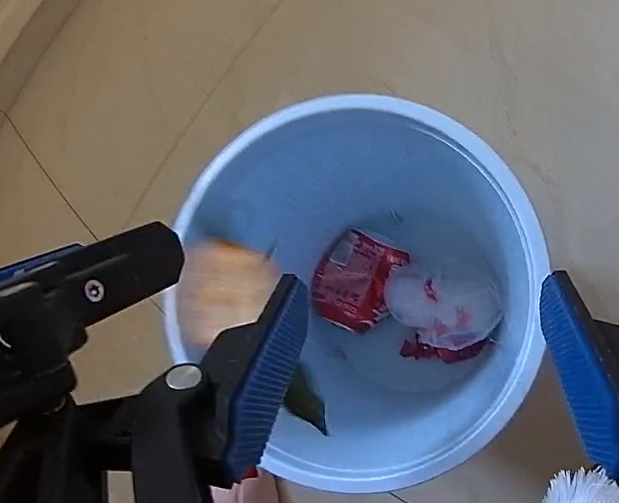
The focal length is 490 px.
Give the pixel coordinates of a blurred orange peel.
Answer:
[221, 296]

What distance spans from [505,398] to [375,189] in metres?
0.23

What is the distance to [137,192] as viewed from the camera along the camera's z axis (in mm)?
682

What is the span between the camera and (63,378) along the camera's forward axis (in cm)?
8.0

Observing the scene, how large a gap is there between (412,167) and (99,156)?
564mm

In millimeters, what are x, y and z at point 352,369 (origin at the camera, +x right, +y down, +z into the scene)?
(42, 127, 512)

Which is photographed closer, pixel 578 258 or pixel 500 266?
pixel 500 266

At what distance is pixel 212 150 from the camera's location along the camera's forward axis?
0.64 meters

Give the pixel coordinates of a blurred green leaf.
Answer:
(307,403)

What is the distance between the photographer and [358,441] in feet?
1.10

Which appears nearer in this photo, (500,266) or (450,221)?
(500,266)

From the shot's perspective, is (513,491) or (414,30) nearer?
(513,491)

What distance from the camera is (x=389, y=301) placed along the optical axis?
493mm

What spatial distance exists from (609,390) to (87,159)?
0.80 m

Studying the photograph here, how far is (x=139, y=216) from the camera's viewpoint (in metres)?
0.67

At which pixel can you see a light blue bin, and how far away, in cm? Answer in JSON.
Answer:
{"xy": [233, 178], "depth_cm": 33.2}

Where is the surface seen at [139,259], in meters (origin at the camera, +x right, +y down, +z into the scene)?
(-0.046, 0.004, 0.127)

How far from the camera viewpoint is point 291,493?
0.54 m

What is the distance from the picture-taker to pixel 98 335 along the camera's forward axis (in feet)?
2.21

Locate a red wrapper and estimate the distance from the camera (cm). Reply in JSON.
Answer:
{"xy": [359, 277], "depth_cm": 49.7}

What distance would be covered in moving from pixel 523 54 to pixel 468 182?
0.32 meters
